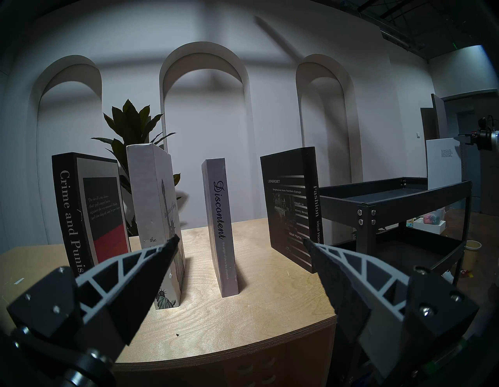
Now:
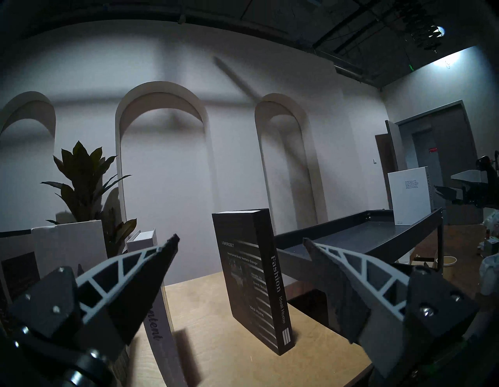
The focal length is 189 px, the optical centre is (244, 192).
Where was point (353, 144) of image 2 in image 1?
[398, 114]
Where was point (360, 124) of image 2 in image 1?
[406, 94]
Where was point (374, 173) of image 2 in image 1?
[416, 147]
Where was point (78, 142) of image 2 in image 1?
[127, 100]
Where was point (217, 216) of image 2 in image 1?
[265, 157]
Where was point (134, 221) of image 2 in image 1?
[178, 175]
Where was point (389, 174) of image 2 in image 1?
[427, 142]
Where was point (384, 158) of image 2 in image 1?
[428, 133]
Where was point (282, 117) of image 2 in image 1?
[324, 79]
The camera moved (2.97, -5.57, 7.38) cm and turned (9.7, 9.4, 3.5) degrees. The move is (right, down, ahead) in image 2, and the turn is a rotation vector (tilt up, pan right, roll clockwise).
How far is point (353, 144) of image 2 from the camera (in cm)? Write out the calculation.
In image 1: (398, 114)
Lens distortion: too large to triangulate
Depth by eye ≈ 258.4 cm
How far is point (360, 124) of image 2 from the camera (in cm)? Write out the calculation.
In image 1: (406, 94)
Lens distortion: too large to triangulate
Depth by eye ≈ 311.1 cm
